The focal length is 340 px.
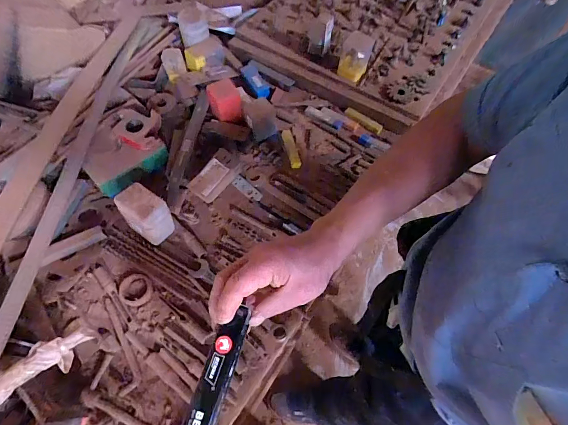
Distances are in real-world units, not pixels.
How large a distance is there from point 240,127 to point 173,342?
0.45 m

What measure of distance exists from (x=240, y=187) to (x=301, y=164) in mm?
142

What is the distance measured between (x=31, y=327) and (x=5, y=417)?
0.12m

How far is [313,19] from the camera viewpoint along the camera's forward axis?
2.783ft

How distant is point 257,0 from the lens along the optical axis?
3.471 feet

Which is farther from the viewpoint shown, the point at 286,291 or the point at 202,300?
the point at 202,300

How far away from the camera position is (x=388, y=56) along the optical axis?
0.81 metres

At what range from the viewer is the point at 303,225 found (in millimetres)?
651

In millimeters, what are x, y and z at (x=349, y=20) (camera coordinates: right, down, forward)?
(171, -499, 875)

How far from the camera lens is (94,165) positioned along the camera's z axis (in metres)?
0.67

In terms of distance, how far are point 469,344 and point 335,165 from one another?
18.93 inches

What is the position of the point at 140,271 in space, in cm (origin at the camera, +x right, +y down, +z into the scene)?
(-25.9, 10.6, 60.7)

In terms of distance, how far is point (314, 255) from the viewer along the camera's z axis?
0.33 meters

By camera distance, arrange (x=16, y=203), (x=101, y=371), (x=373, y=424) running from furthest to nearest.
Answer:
(x=373, y=424) > (x=16, y=203) > (x=101, y=371)

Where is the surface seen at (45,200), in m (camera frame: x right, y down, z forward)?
(-0.445, -0.023, 0.626)

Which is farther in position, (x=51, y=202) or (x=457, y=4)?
(x=457, y=4)

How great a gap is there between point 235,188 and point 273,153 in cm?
11.6

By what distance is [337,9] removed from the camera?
0.89 m

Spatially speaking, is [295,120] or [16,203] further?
[295,120]

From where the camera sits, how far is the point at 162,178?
0.68m

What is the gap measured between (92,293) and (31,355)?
182 millimetres

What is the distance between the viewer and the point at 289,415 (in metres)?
1.12

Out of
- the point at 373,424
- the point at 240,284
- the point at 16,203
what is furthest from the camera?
the point at 373,424
